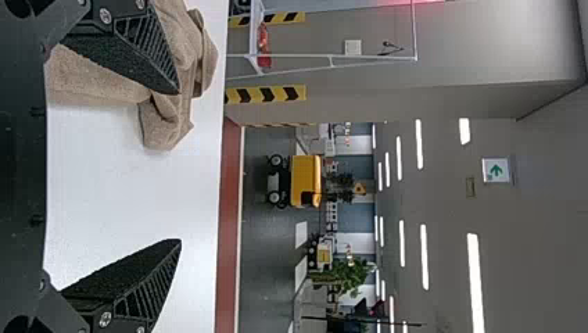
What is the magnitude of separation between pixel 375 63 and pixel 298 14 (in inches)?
30.05

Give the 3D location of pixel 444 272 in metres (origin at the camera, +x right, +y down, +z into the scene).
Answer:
(2.423, 1.784, 4.967)

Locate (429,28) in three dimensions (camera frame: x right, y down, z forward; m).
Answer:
(0.972, -1.017, 2.224)

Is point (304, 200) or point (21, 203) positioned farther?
point (304, 200)

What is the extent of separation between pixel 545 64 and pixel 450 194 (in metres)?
2.966

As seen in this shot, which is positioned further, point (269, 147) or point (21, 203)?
point (269, 147)

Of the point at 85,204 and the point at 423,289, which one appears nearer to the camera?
the point at 85,204

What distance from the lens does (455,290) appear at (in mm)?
4489

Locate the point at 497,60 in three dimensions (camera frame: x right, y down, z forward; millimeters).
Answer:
(1397, -738, 2099)

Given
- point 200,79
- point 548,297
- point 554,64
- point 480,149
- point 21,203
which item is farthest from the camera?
point 480,149

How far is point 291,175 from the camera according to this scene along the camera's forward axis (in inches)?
170.35

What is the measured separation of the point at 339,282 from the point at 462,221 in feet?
16.874

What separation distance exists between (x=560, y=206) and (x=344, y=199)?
1102.9 centimetres

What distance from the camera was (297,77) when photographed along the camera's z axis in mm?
2331

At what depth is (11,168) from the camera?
0.320ft

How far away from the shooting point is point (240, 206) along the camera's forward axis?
3180 millimetres

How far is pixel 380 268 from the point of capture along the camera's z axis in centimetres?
1196.8

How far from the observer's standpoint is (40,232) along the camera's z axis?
0.103 meters

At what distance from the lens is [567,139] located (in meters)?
2.179

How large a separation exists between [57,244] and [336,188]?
12.966m

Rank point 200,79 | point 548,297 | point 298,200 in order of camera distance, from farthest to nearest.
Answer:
point 298,200
point 548,297
point 200,79

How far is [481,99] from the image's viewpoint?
233.9 cm

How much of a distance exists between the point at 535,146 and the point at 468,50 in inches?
43.46
